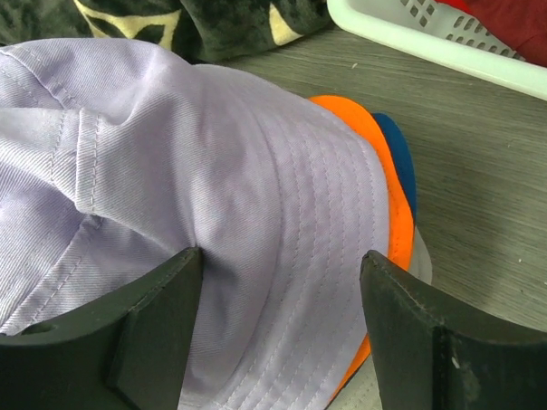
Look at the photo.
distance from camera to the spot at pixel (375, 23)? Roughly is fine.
about 24 cm
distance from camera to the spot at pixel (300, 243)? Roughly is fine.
about 16 cm
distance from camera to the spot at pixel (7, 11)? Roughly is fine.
about 39 cm
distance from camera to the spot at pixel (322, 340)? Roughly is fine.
about 16 cm
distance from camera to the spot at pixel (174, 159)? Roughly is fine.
about 14 cm
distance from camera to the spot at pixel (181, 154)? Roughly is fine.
about 14 cm
